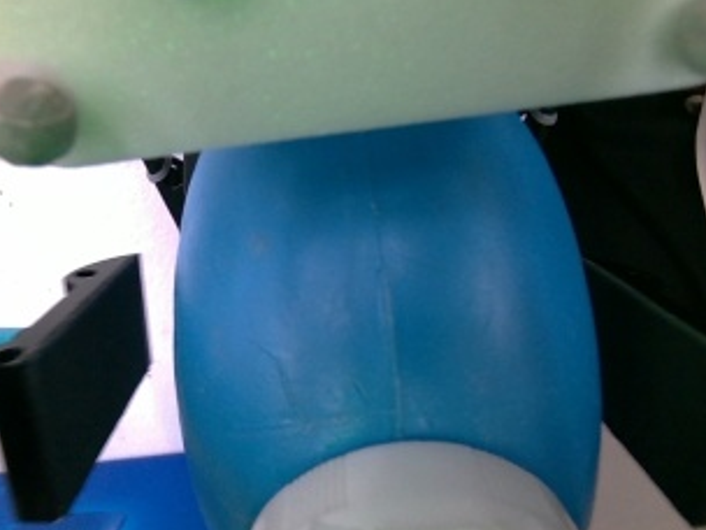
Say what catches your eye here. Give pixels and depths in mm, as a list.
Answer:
- bulb (384,328): 59 mm

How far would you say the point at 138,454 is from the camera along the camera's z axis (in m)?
0.305

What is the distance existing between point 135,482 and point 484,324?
0.956 ft

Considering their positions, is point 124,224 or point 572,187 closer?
point 124,224

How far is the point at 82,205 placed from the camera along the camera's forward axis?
25.0cm

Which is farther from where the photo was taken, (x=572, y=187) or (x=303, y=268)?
(x=572, y=187)

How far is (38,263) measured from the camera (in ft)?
0.855

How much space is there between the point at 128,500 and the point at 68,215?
162 mm

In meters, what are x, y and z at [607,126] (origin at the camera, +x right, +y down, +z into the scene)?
(0.166, -0.091, 0.347)

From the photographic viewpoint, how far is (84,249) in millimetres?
258

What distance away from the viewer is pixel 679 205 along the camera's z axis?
35.0 cm

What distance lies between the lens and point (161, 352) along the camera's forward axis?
11.01 inches

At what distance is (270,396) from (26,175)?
0.831 feet

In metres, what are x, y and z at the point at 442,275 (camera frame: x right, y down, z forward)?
(0.011, 0.001, 0.062)

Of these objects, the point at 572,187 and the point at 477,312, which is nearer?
the point at 477,312

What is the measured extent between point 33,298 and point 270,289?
0.882 feet

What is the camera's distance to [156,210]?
0.252 meters

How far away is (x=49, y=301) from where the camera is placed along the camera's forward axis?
10.54 inches
